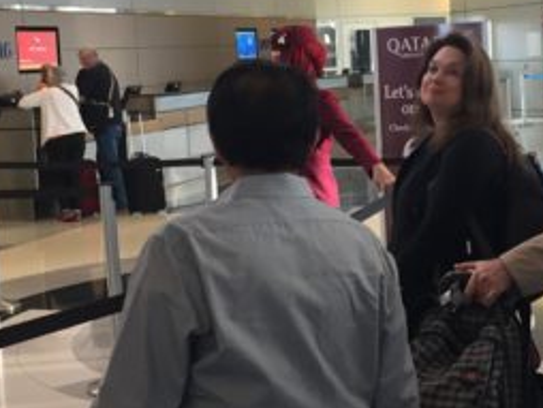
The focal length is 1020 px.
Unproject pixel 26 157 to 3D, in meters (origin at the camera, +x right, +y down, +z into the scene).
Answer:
(-2.80, -0.54, 11.69)

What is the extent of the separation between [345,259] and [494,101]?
116cm

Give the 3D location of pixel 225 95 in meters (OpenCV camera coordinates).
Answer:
(-0.08, -0.19, 1.76)

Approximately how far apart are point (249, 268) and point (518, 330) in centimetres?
70

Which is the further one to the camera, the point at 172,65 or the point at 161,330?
the point at 172,65

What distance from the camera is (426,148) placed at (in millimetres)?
2763

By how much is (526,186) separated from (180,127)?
11.2m

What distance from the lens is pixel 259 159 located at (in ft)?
5.70

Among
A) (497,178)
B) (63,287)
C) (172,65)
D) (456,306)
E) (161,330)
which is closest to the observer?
(161,330)

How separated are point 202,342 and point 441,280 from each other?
0.75m

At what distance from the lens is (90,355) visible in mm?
5998

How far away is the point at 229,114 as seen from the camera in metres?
1.75

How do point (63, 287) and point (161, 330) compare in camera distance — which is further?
point (63, 287)

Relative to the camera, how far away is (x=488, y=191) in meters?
2.54

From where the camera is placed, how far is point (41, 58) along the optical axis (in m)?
14.1

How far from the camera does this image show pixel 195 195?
12787 mm

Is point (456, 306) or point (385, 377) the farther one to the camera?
point (456, 306)

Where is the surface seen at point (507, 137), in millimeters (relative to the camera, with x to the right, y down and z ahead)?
(618, -174, 2636)

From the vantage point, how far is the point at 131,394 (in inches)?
65.4

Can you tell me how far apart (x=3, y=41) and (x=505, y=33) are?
40.7 ft

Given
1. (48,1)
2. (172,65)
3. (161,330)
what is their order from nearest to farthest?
(161,330) < (48,1) < (172,65)

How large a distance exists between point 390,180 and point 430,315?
2468 mm

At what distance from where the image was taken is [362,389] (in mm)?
1784
